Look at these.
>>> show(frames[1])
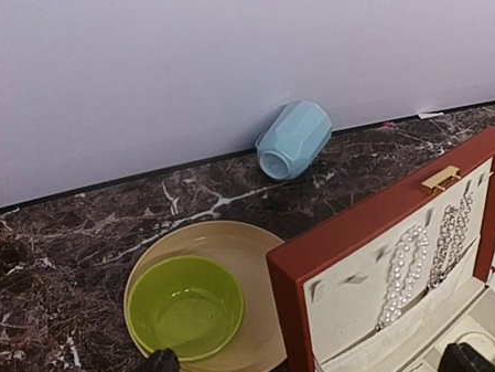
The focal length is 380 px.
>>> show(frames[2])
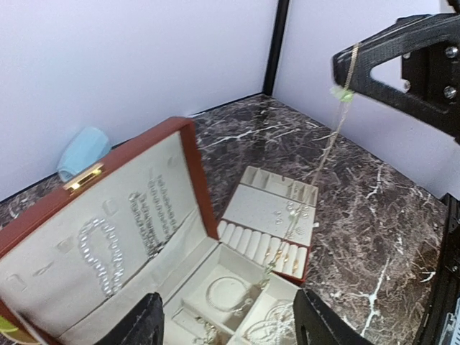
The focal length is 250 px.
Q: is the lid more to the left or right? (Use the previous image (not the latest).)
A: Right
